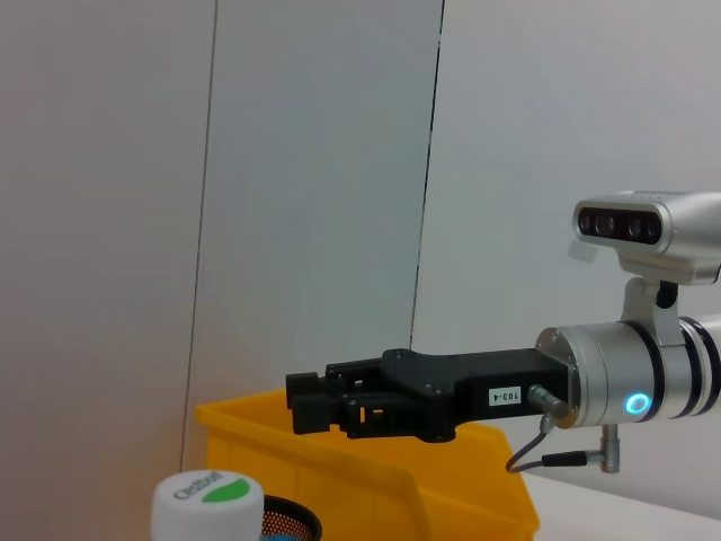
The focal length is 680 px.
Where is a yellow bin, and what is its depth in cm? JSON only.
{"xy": [397, 489], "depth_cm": 40.9}
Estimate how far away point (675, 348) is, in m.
0.359
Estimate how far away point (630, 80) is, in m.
0.763
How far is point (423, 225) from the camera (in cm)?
87.6
